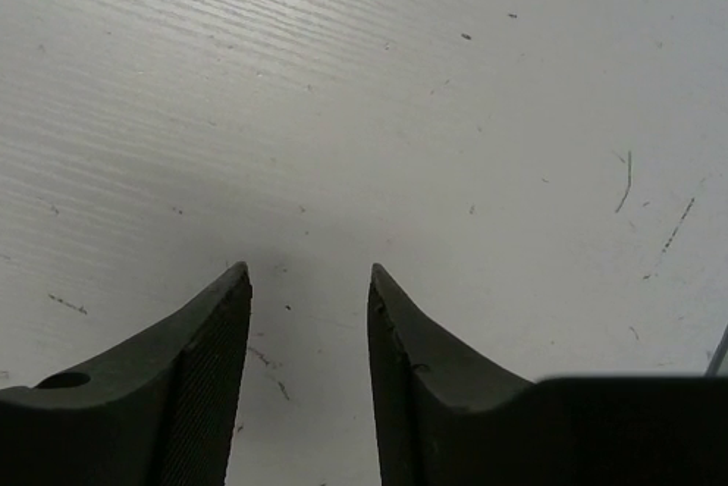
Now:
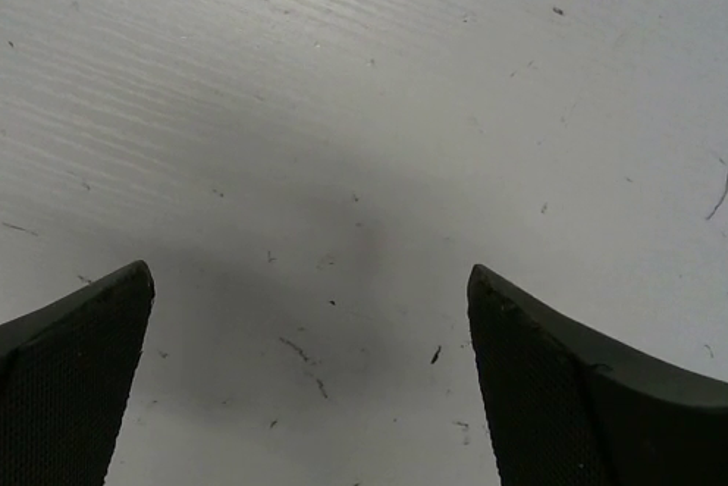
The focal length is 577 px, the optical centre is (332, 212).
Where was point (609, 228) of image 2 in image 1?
[532, 224]
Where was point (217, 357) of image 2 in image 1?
hidden
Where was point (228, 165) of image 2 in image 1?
[185, 184]
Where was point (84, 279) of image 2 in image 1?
[56, 298]
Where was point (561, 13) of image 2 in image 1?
[469, 38]
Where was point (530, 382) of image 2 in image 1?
on the gripper
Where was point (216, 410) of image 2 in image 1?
hidden
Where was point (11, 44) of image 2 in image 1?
out of view
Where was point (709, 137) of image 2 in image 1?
[609, 139]
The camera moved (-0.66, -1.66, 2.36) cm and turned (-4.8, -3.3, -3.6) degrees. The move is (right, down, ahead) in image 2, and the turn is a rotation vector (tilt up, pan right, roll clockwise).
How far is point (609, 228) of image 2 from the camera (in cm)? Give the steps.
Same point in image 1: (532, 224)
Lens distortion: small
Corrected for the turn = (532, 224) rotated by (4.8, 3.3, 3.6) degrees = (571, 189)
Shift in y = 189 - 228 = -39 px
Pixels from centre = 189 - 212 = -23 px
Depth = (focal length * move down - pixels from centre * move ahead) / shift = (577 * (-1.66) - (-23) * 2.36) / (-39) = (-957.82 - (-54.28)) / (-39) = -903.54 / (-39) = 23.2 cm
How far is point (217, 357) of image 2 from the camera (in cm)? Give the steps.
Same point in image 1: hidden, so can't triangulate
Depth ≈ 23.0 cm
